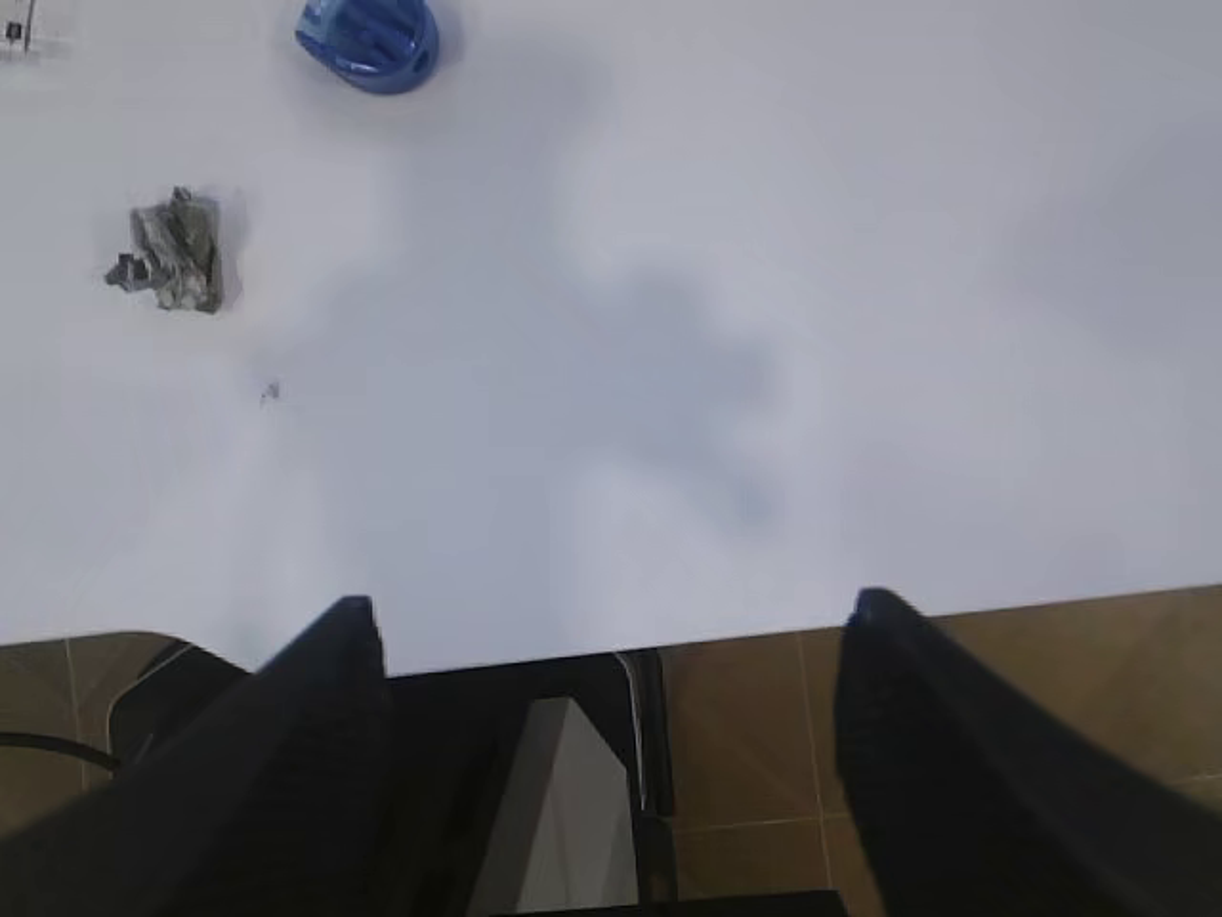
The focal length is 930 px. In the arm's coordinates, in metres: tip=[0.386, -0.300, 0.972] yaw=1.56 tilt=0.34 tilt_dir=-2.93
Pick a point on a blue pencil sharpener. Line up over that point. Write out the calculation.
Blue pencil sharpener: at (379, 46)
Spot straight below the gripper: (637, 444)
Error right in the picture ≈ -0.080 m
Error up in the picture ≈ 0.124 m
Picture right, in the arm's axes = (cos(yaw), sin(yaw)) = (cos(1.56), sin(1.56)) = (0.011, 1.000)
Picture up, in the arm's axes = (-sin(yaw), cos(yaw)) = (-1.000, 0.011)
Move = error right · picture right + error up · picture up = -0.080 · (0.011, 1.000) + 0.124 · (-1.000, 0.011) = (-0.125, -0.079) m
Target = tip + move = (0.386, -0.300) + (-0.125, -0.079) = (0.261, -0.379) m
Length of the move = √((-0.125)² + (-0.079)²) = 0.148 m
Already lined up (within 0.02 m)? 0.148 ≥ 0.02, so no
